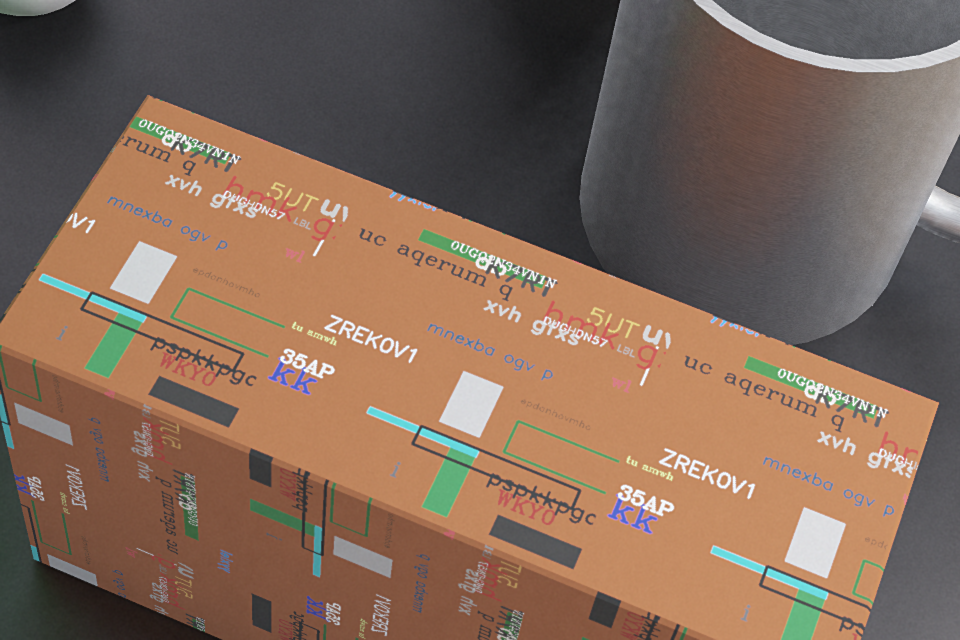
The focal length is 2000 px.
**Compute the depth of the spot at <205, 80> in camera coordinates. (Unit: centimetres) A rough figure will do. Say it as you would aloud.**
forty-nine centimetres

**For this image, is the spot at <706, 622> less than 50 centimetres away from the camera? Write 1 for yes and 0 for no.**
1

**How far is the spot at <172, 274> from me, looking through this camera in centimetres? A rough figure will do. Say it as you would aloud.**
thirty-five centimetres

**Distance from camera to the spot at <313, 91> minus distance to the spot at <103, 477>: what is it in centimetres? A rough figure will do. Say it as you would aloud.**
twelve centimetres

